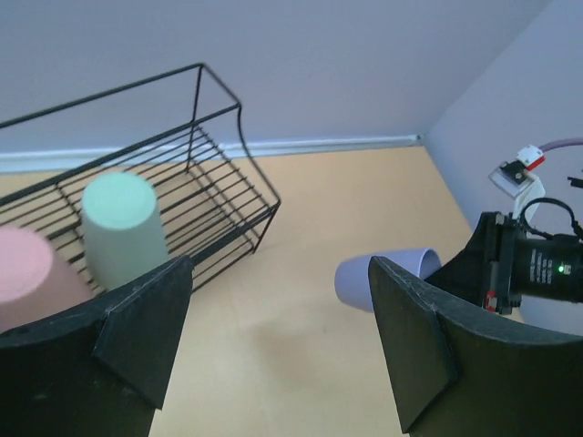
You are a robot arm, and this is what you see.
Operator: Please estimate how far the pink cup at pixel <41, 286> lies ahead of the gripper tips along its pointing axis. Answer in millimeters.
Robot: Roughly 47 millimeters
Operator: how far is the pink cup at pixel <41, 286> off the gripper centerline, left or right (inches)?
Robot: 7.1 inches to the left
